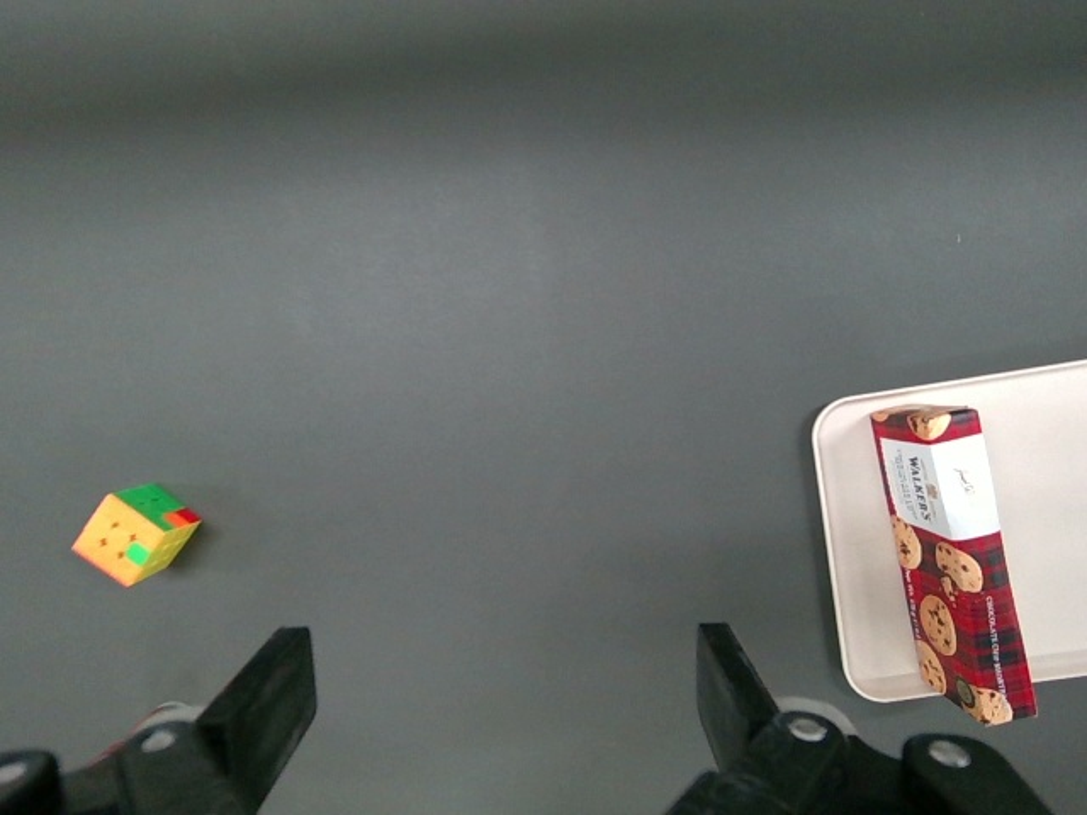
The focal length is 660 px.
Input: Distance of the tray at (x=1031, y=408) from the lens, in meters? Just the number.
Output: 0.553
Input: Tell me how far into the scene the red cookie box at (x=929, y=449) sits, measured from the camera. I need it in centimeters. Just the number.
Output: 47.7
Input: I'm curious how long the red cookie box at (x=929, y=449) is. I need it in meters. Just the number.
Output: 0.234
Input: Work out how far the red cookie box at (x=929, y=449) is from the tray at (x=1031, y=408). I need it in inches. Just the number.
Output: 6.1
